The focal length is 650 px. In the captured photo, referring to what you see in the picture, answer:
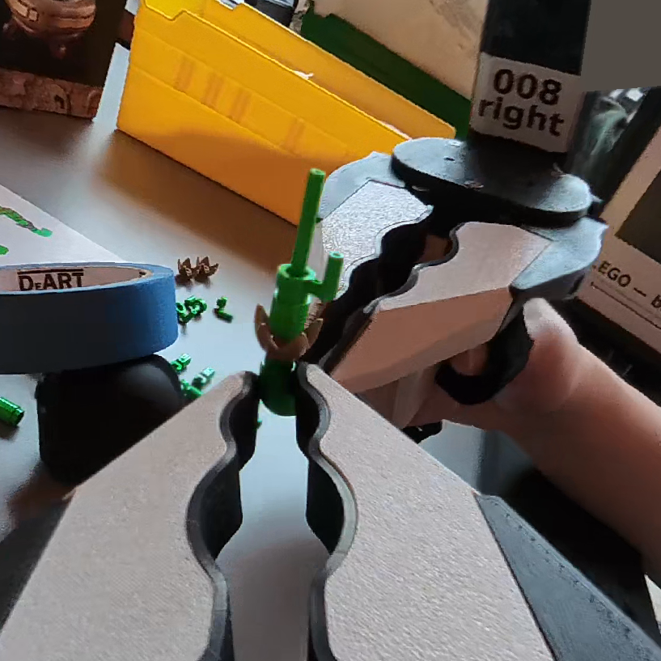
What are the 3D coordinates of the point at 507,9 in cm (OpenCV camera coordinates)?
(5.7, -10.3, 24.1)

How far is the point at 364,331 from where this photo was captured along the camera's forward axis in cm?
16.0

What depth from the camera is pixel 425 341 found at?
16.9 centimetres

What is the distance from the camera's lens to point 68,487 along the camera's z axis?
22.3 cm

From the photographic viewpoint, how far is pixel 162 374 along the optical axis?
0.230 m

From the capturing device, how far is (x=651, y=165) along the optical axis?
65.3 cm

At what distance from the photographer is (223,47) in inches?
19.93

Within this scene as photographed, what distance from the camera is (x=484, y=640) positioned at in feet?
0.232

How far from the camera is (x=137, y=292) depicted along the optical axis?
219 mm

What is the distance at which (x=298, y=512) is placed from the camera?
0.898ft
